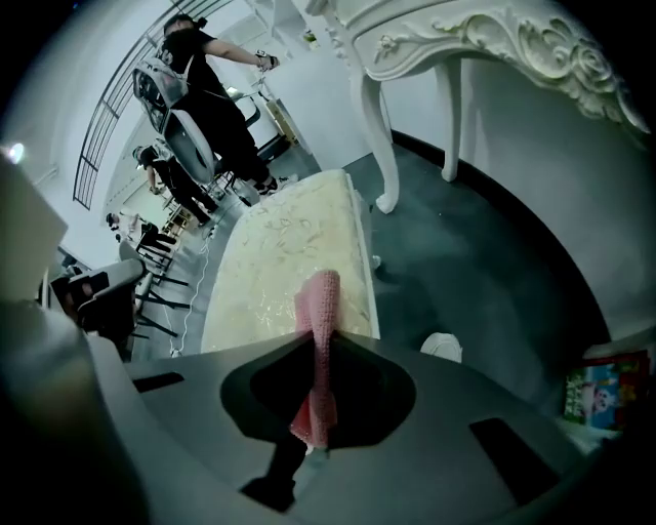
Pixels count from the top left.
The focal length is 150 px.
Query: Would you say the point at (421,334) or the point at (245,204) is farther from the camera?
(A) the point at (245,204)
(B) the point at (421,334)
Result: (A)
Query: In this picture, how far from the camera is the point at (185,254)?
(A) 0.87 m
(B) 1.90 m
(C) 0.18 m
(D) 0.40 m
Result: (B)
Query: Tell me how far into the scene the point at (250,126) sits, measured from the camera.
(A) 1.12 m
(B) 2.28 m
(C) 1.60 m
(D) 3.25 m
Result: (C)
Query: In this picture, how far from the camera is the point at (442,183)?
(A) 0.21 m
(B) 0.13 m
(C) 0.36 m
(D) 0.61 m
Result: (D)
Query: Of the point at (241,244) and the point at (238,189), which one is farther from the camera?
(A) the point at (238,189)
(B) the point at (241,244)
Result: (A)
